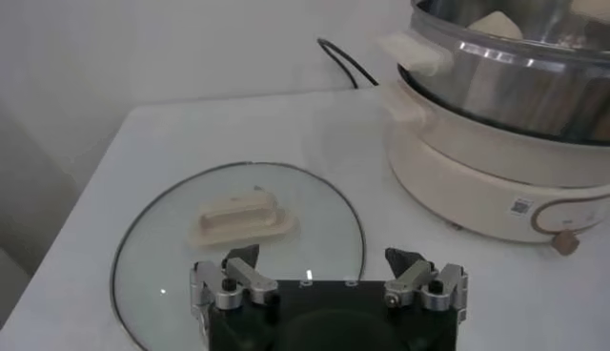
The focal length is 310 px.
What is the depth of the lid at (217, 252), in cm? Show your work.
Actual size ≈ 29.3 cm
Endpoints: (112, 300), (344, 196)
Size in the image = sqrt((344 - 112)^2 + (300 - 196)^2) = 254 px
Distance = focal length * actual size / size in the image = 310 * 29.3 / 254 = 35.8 cm
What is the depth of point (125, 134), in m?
0.546
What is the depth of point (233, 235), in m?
0.342
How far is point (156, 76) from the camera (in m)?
0.588
